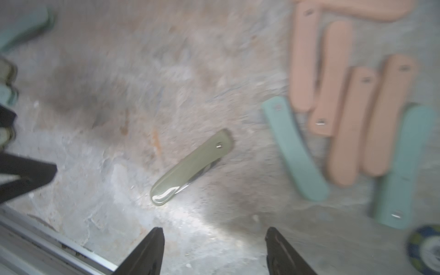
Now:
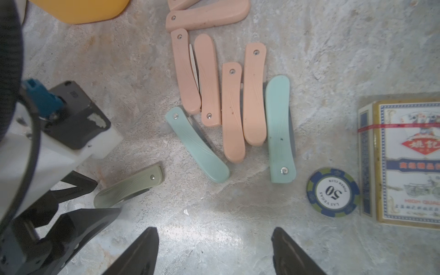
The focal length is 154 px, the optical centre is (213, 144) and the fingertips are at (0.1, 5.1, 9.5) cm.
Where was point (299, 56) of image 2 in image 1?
out of view
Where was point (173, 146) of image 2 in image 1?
[259, 140]
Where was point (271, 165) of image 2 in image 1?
[382, 203]
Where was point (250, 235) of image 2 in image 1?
[326, 266]
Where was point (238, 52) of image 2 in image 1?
[374, 58]
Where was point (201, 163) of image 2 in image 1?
[298, 174]
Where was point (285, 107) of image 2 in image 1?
[421, 145]
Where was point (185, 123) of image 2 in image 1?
[285, 119]
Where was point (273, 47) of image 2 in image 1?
[421, 69]
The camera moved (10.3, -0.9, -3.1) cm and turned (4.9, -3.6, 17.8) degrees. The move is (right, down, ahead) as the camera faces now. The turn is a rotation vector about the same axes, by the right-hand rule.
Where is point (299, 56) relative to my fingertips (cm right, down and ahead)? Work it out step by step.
In image 1: out of view, so can't triangulate
Depth ≈ 15.6 cm
Right of the camera ≈ 8.7 cm
Down from the camera ≈ -8.3 cm
Offset = (right, down, depth) − fingertips = (8.7, -8.3, 15.6) − (0.1, 5.1, 9.5) = (8.6, -13.4, 6.1) cm
Would the fingertips close on that exact spot? no
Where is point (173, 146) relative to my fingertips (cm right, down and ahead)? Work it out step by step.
In image 1: (259, 140)
Lens distortion: small
With the camera's turn undone = (259, 140) rotated by (-4.9, 3.6, -17.8) degrees = (268, 137)
Shift in x = 268 − 173 = 95 px
Pixels from centre = 268 − 213 = 55 px
Depth = (focal length × move right − pixels from centre × move ahead) / shift = (154 × 10.3 − 55 × (-3.1)) / 95 = (1586.2 − (-170.5)) / 95 = 1756.7 / 95 = 18.5 cm
Right of the camera = (x − centre x) × depth / focal length = (173 − 213) × 18.5 / 154 = -4.8 cm
Down from the camera = (y − centre y) × depth / focal length = (146 − 144) × 18.5 / 154 = 0.2 cm
Offset = (right, down, depth) − fingertips = (-4.8, 0.2, 18.5) − (0.1, 5.1, 9.5) = (-4.9, -4.9, 9.0) cm
Would the fingertips close on that exact spot? no
